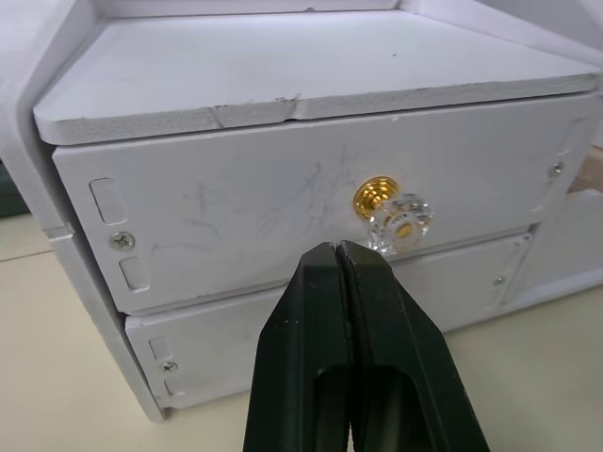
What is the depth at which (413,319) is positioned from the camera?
0.209 feet

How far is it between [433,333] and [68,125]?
7.7 cm

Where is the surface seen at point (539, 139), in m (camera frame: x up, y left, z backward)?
(0.025, -0.071, -0.107)

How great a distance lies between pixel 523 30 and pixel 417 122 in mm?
79

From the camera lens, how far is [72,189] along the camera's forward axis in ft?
0.257

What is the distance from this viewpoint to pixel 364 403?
2.38 inches

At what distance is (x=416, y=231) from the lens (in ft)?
0.326

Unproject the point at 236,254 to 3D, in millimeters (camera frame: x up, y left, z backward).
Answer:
(-8, 17, -99)

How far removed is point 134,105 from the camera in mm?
76

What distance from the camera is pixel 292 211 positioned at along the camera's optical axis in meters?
0.095

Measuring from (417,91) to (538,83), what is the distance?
0.126 feet

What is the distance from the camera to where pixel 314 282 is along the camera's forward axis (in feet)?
0.244

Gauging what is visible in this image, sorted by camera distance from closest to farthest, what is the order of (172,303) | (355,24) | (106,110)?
(106,110)
(172,303)
(355,24)

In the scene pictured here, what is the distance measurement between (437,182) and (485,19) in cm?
9.0

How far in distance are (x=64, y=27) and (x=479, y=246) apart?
151 millimetres

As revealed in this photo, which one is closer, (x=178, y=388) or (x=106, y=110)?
(x=106, y=110)

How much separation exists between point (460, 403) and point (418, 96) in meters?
0.066

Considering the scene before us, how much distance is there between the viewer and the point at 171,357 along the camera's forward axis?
12.1 cm

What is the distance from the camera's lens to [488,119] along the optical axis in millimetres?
97

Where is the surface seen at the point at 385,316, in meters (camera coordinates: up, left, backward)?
(-0.016, -0.015, -0.064)

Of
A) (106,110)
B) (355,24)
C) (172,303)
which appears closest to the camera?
(106,110)

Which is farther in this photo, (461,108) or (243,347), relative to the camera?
(243,347)

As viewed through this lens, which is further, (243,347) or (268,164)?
(243,347)
